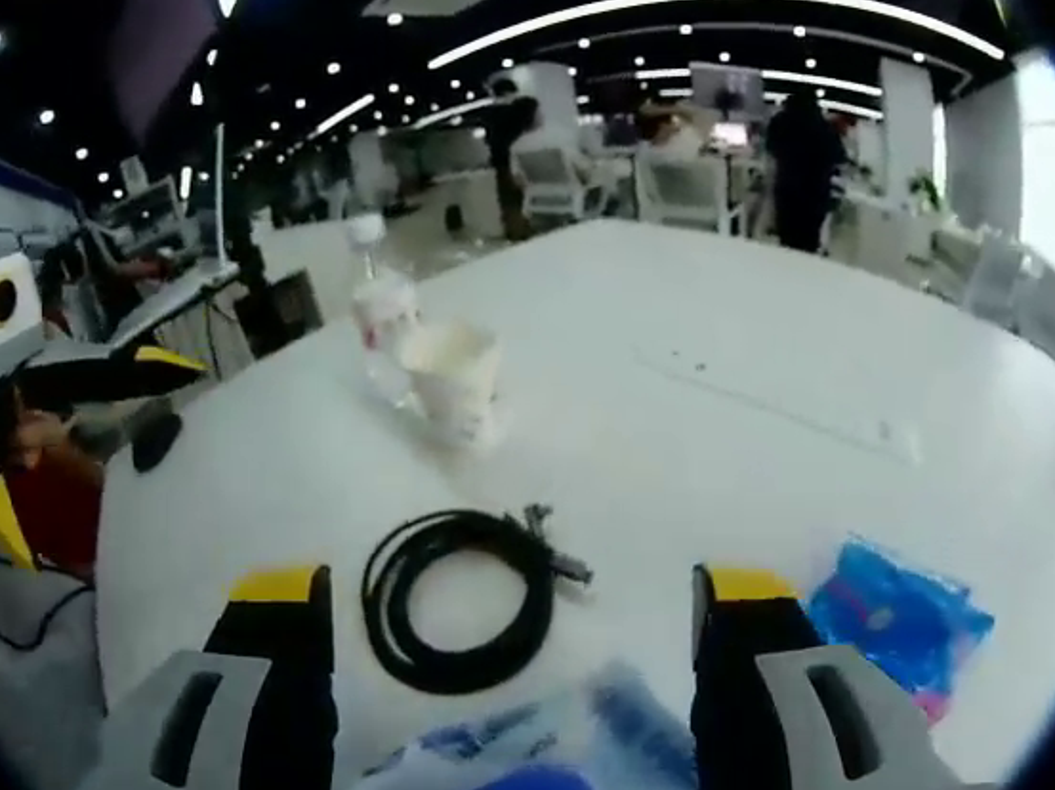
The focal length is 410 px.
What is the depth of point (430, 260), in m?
3.790
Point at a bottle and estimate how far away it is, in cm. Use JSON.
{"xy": [382, 296], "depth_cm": 31.6}
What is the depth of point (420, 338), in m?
0.309
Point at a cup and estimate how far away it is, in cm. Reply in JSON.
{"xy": [455, 382], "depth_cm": 27.0}
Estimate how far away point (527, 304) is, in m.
0.542
